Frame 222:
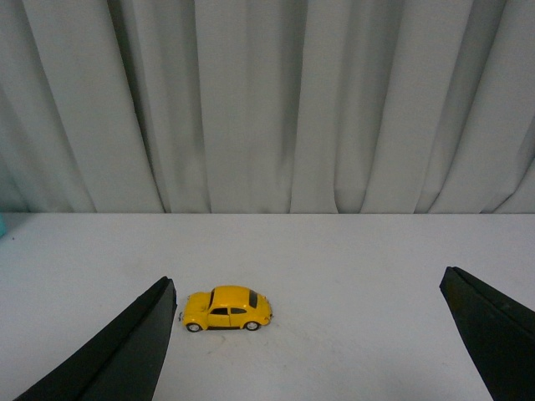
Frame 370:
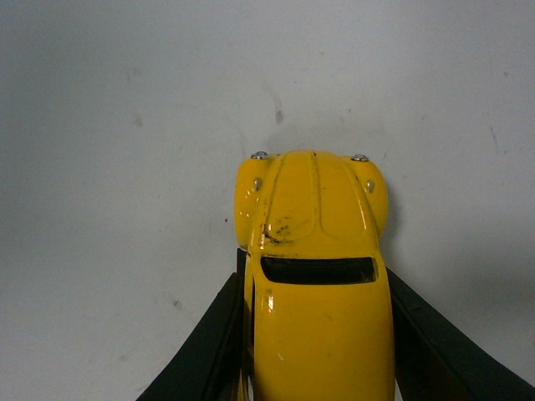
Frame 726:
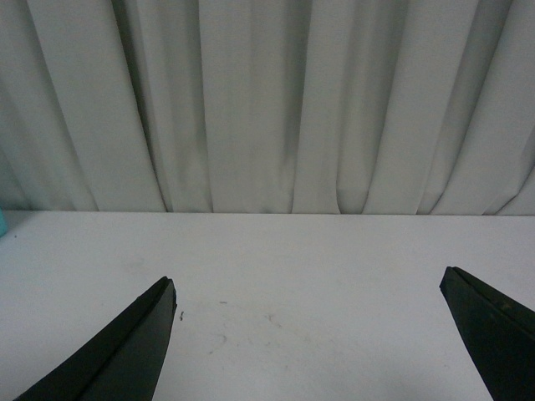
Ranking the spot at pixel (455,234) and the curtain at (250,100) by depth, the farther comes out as the spot at pixel (455,234).
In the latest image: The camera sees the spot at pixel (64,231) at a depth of 0.584 m.
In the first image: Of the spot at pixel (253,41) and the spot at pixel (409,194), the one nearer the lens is the spot at pixel (253,41).
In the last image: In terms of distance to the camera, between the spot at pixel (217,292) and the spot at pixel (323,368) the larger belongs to the spot at pixel (217,292).
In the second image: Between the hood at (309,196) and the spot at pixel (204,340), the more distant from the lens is the hood at (309,196).
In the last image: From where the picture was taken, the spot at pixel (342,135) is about 0.524 m away.
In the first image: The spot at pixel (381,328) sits 0.403 m from the camera.
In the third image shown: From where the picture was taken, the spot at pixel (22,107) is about 0.516 m away.
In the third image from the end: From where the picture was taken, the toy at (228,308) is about 0.390 m away.
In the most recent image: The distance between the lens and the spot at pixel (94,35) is 0.442 m.
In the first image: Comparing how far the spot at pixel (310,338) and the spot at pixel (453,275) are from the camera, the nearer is the spot at pixel (453,275).
